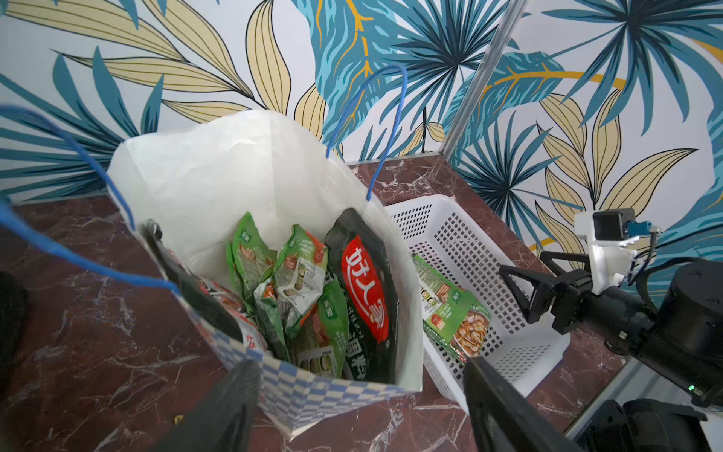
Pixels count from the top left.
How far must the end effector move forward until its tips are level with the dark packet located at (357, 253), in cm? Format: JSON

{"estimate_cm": 16.7}

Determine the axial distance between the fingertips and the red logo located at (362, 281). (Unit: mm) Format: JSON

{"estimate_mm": 153}

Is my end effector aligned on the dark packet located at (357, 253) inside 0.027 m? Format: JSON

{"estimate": false}

